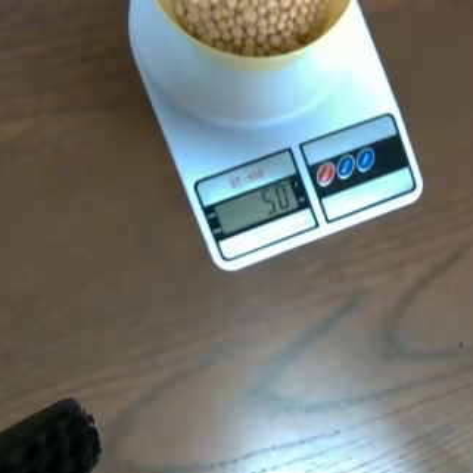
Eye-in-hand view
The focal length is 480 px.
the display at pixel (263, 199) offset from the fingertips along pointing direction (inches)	9.0
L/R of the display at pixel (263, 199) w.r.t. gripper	left
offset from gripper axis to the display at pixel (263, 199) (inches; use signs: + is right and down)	(-1.2, 1.1)
